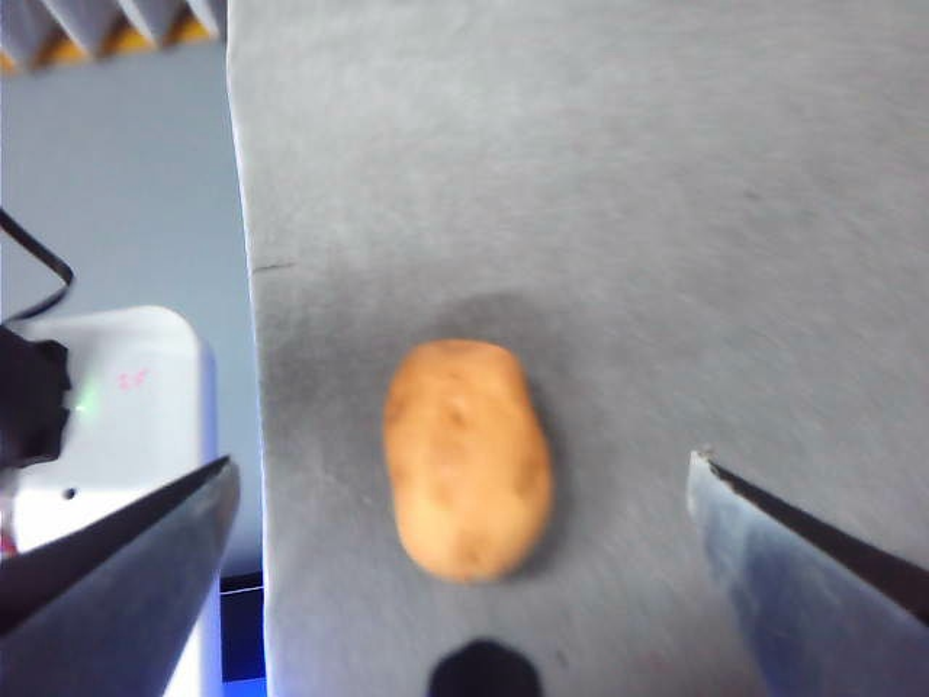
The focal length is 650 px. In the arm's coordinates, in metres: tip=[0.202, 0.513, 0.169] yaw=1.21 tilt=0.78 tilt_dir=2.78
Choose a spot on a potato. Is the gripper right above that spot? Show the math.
Potato: pixel (469, 468)
Spot straight below the gripper: (471, 537)
Error right in the image ≈ -0.001 m
Error up in the image ≈ 0.024 m
Image right, in the arm's axes = (cos(yaw), sin(yaw)) = (cos(1.21), sin(1.21)) = (0.353, 0.936)
Image up, in the arm's axes = (-sin(yaw), cos(yaw)) = (-0.936, 0.353)
Move = error right · image right + error up · image up = -0.001 · (0.353, 0.936) + 0.024 · (-0.936, 0.353) = (-0.023, 0.008) m
Goal = tip + move = (0.202, 0.513) + (-0.023, 0.008) = (0.179, 0.521) m
Distance to move = √((-0.023)² + 0.008²) = 0.024 m
Lined up (within 0.02 m)? 0.024 ≥ 0.02, so no
